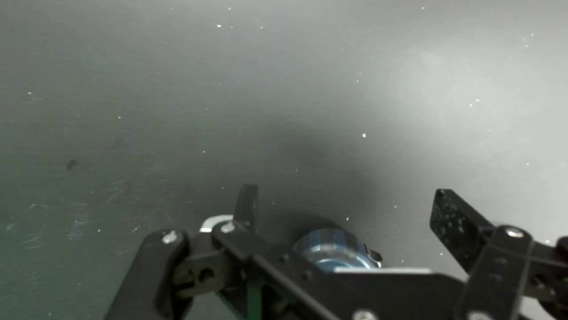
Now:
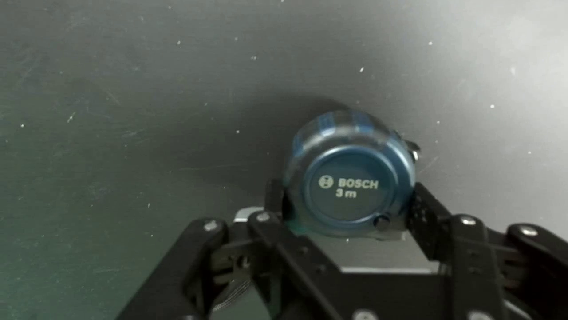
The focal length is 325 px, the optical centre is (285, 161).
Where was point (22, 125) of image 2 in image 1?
[99, 230]
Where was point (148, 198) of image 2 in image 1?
hidden
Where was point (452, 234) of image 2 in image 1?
on the gripper
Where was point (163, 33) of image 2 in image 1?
[213, 181]
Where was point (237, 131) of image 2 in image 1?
hidden
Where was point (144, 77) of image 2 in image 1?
[194, 207]
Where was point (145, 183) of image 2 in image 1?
hidden
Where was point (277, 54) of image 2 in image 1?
[289, 202]
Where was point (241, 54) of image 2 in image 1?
[264, 200]
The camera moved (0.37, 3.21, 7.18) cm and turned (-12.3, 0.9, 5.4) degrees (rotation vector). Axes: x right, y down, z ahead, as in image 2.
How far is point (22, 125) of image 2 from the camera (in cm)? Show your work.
Match in image 1: (99, 230)
Lens distortion: small
With the camera's turn undone = (99, 230) rotated by (12.3, -0.9, -5.4) degrees = (101, 177)
Parallax in x = 101 - 22 = 79 px
Pixels from centre = 101 - 285 = -184 px
Depth = (focal length * move right - pixels from centre * move ahead) / parallax = (325 * 0.37 - (-184) * 7.18) / 79 = (120.25 - (-1321.12)) / 79 = 1441.37 / 79 = 18.2 cm
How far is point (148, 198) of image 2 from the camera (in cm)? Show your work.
Match in image 1: hidden, so can't triangulate
Estimated depth ≈ 19.6 cm
